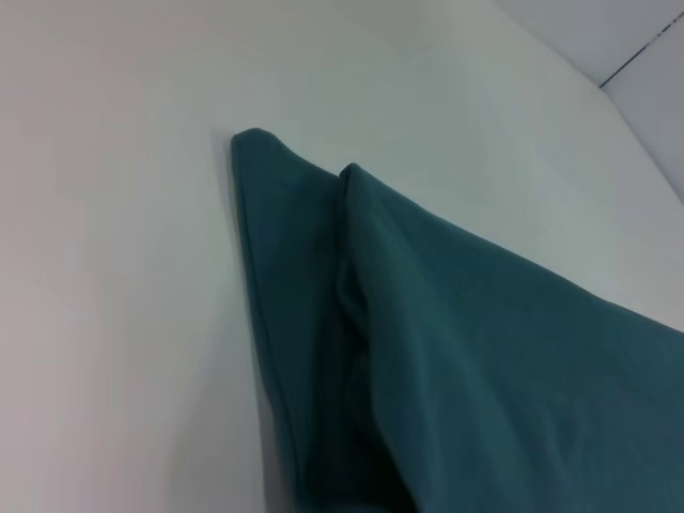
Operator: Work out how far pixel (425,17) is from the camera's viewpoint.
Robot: 70.2 centimetres
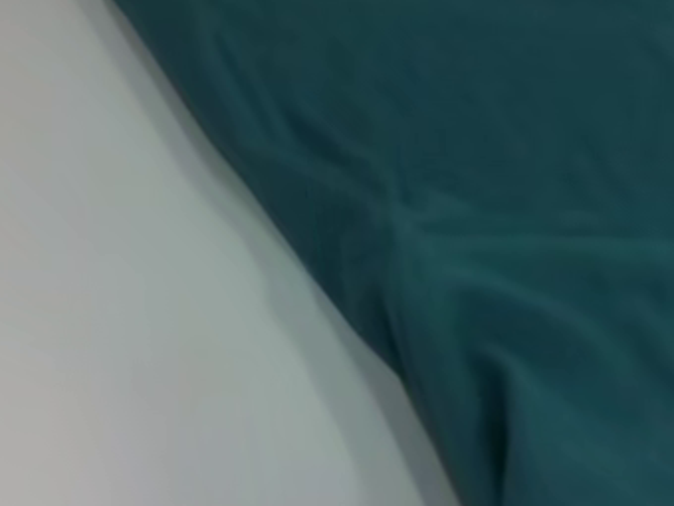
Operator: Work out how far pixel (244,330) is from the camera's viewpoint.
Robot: 29.2 centimetres
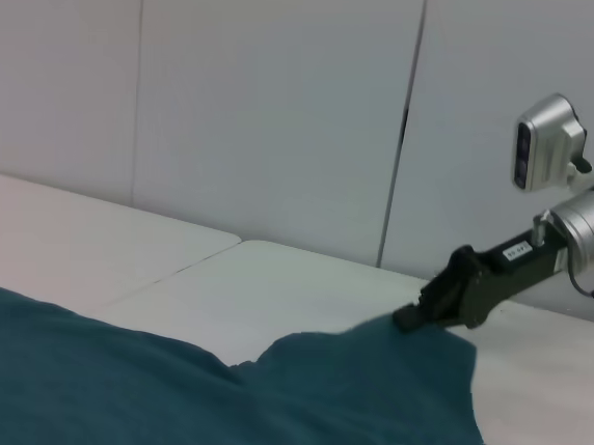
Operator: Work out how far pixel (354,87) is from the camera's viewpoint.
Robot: 78.3 centimetres
